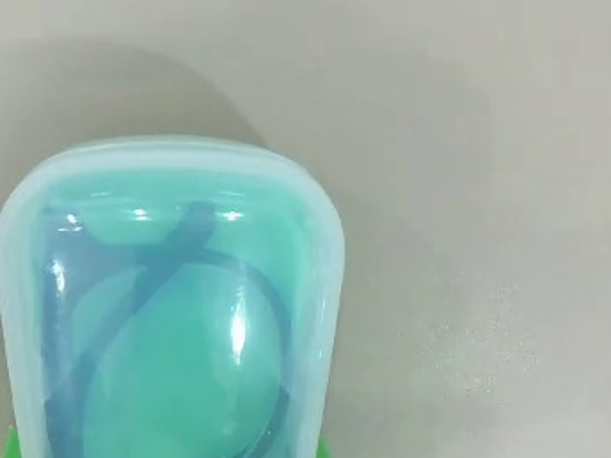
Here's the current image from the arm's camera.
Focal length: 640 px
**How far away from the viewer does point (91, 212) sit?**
97 mm.

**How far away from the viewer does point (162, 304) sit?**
100 mm.

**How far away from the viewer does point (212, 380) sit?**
104 mm.

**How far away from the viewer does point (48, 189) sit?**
96 mm.

